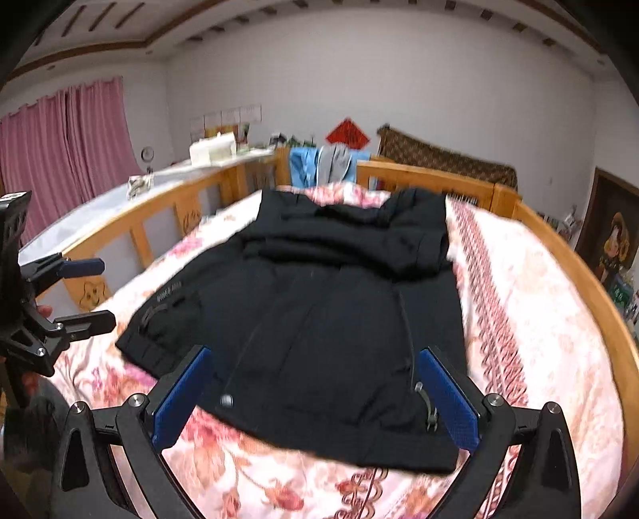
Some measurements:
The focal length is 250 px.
point (420, 297) depth from viewpoint (centimeters) = 37
closest between point (162, 305) and point (171, 164) = point (162, 305)
point (324, 249) depth from viewpoint (centimeters) = 45
front-most of point (376, 96), point (486, 325) = point (486, 325)
estimated depth of point (142, 357) (centimeters) = 27
